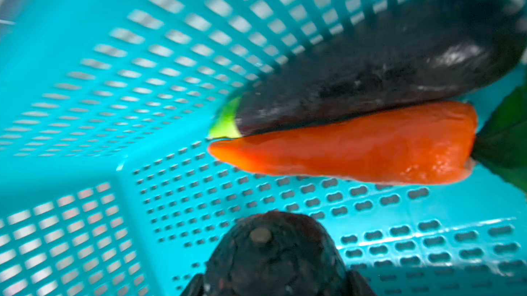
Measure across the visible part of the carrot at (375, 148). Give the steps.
Real size ~ 12.6 cm
Edge pixels: (226, 162), (473, 140)
Apparent size = sqrt((473 - 226)**2 + (162 - 140)**2) = 248 px
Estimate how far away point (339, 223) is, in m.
0.161
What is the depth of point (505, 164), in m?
0.091
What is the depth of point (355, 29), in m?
0.108
